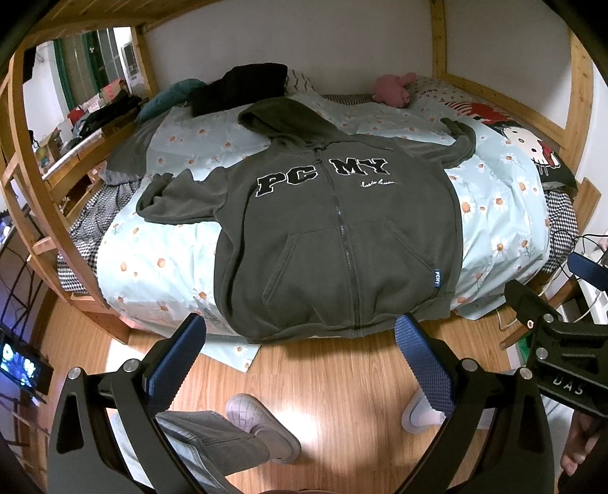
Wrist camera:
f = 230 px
Give the depth of the dark grey-green zip hoodie at [334, 228] relative to the camera.
446mm
Please tell me whether the floral bed sheet at [152, 262] or the pink plush toy at [391, 89] is farther from the camera.
the pink plush toy
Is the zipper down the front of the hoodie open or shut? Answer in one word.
Shut
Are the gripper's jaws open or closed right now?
The gripper is open, with a wide gap between its two jaws.
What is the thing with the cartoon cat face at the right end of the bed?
It looks like a Hello Kitty pillow.
Distance from the spot at [167, 99] to the spot at [247, 201]?
963mm
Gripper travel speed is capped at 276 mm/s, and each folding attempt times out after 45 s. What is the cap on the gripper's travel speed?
276 mm/s
Is the spot at [262, 323] further back in the scene than the black garment at [239, 87]?
nope
